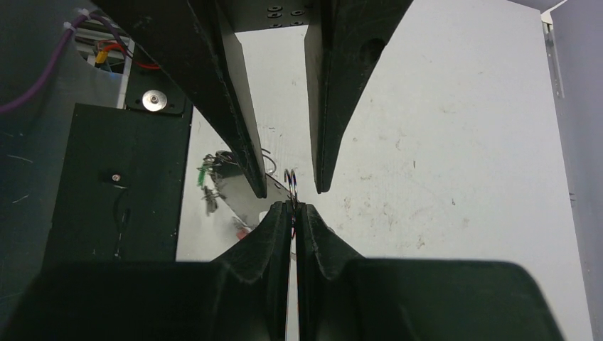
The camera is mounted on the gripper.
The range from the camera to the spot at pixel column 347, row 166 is 46 cm.
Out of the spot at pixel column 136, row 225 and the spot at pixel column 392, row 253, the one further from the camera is the spot at pixel column 392, row 253.
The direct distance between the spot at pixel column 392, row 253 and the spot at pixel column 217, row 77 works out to 43 cm.
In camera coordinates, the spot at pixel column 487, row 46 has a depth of 61 cm.
